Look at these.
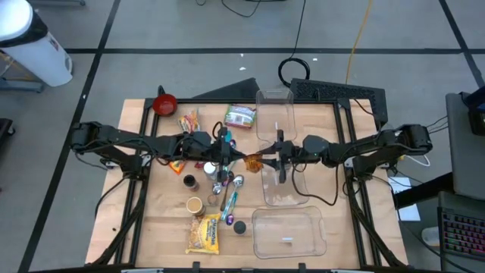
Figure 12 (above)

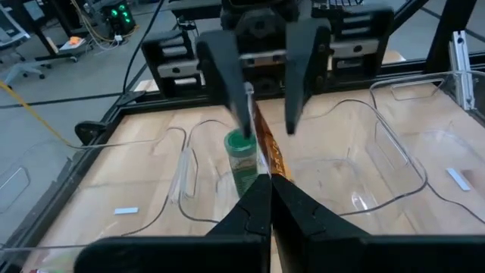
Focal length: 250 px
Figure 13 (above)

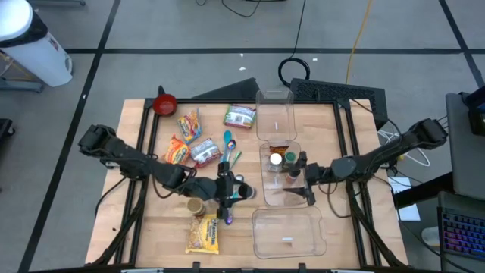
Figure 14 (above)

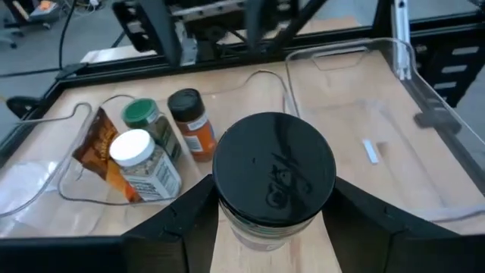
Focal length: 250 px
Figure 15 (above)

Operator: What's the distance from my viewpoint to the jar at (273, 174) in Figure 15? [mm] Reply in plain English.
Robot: As far as I can tell, the jar at (273, 174) in Figure 15 is 80 mm from the camera.
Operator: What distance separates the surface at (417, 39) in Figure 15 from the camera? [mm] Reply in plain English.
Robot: The distance from the camera to the surface at (417, 39) in Figure 15 is 486 mm.
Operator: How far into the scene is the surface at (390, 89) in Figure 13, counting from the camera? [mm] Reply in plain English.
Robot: The image puts the surface at (390, 89) in Figure 13 at a depth of 526 mm.
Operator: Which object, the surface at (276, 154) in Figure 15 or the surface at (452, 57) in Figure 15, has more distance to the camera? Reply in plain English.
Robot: Comparing the surface at (452, 57) in Figure 15 and the surface at (276, 154) in Figure 15, the more distant object is the surface at (452, 57) in Figure 15.
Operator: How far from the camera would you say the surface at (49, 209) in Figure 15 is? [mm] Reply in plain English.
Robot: The surface at (49, 209) in Figure 15 appears at a camera distance of 355 mm.
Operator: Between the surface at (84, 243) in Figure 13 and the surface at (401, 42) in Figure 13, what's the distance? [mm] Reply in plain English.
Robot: As the crow flies, the surface at (84, 243) in Figure 13 to the surface at (401, 42) in Figure 13 is 2999 mm.
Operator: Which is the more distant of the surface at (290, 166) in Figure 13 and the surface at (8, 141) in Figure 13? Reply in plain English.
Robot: Of the pair the surface at (290, 166) in Figure 13 and the surface at (8, 141) in Figure 13, the one farther out is the surface at (8, 141) in Figure 13.
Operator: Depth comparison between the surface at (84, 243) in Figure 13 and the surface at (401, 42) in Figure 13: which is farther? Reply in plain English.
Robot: Looking at the surface at (84, 243) in Figure 13 and the surface at (401, 42) in Figure 13, the one further back is the surface at (401, 42) in Figure 13.
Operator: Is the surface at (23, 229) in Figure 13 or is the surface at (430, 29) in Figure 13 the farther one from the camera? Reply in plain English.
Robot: Seen from the camera, of the surface at (23, 229) in Figure 13 and the surface at (430, 29) in Figure 13 the further one is the surface at (430, 29) in Figure 13.
